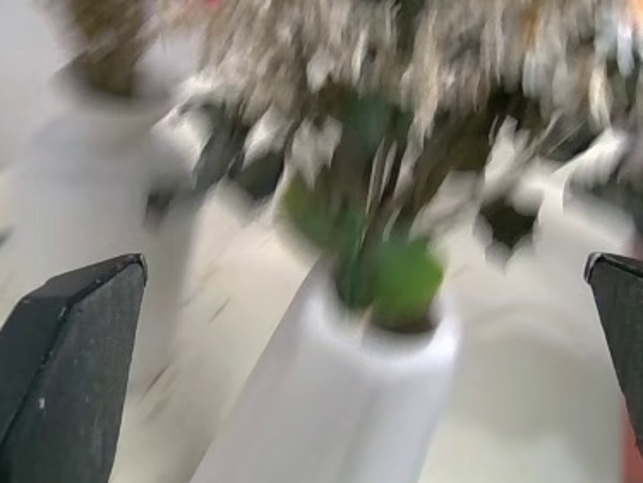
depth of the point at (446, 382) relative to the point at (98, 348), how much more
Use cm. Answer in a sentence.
It's 9.9 cm deeper.
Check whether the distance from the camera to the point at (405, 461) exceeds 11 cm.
Yes.
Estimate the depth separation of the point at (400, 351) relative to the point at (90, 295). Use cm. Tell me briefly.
Something like 8.7 cm.
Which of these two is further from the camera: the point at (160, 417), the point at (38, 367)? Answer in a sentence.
I think the point at (160, 417).
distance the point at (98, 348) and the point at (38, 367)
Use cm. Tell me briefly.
Straight line: 1.6 cm.
